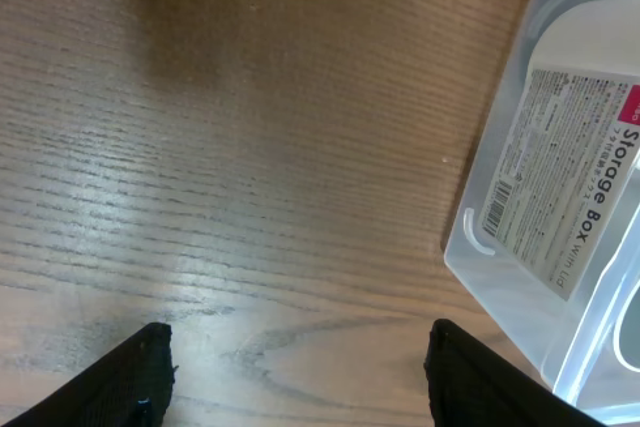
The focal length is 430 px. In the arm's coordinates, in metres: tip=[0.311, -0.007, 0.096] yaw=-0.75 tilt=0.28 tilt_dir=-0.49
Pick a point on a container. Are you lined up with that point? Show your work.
Container: pixel (608, 54)
Where the gripper would land: (230, 181)
Gap right in the picture ≈ 0.125 m
Gap up in the picture ≈ 0.060 m
Picture right, in the arm's axes = (cos(yaw), sin(yaw)) = (cos(-0.75), sin(-0.75)) = (0.732, -0.682)
Picture up, in the arm's axes = (-sin(yaw), cos(yaw)) = (0.682, 0.732)
Move = gap right · picture right + gap up · picture up = 0.125 · (0.732, -0.682) + 0.060 · (0.682, 0.732) = (0.132, -0.041) m
Target = tip + move = (0.311, -0.007) + (0.132, -0.041) = (0.443, -0.048) m
Distance to move = √(0.132² + (-0.041)²) = 0.138 m
Lined up (within 0.02 m)? 0.138 ≥ 0.02, so no
